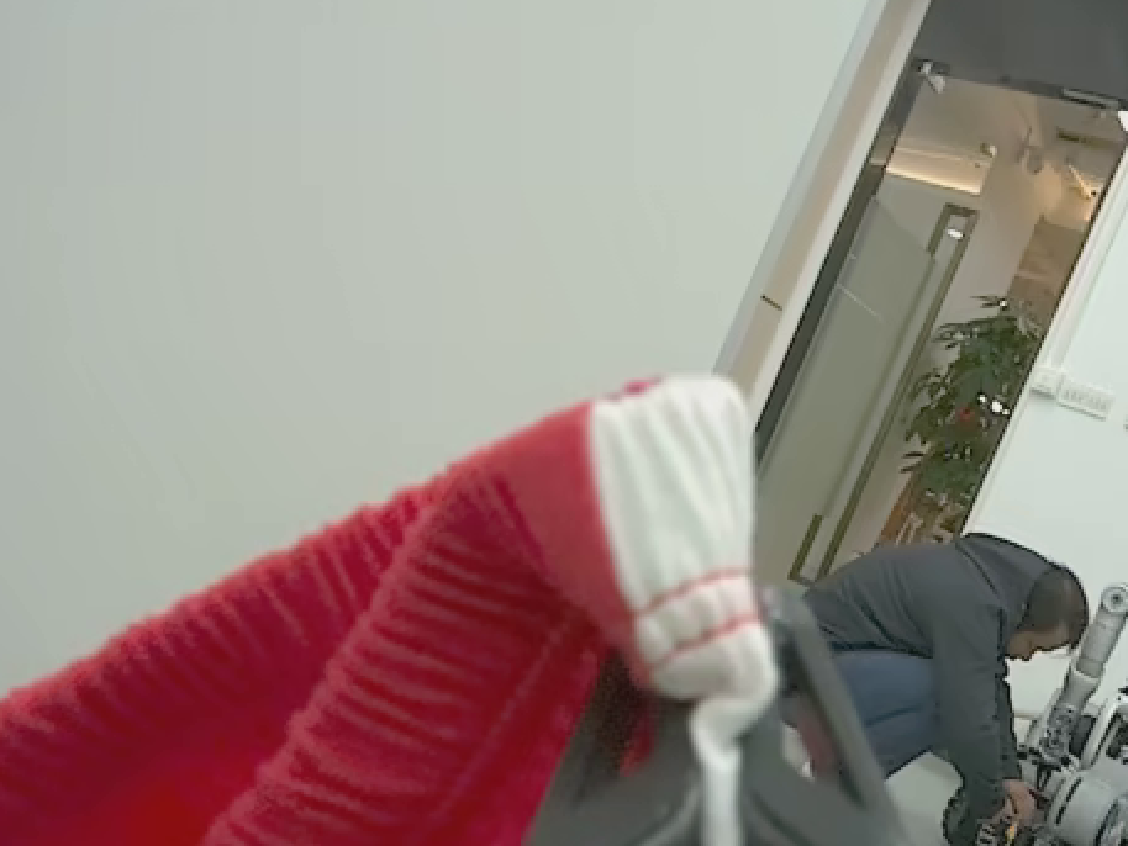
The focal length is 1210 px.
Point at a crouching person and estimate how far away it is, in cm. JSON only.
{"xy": [941, 662], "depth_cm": 282.7}
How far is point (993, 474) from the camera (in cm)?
442.6
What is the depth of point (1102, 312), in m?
4.282
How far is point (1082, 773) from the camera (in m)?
2.909
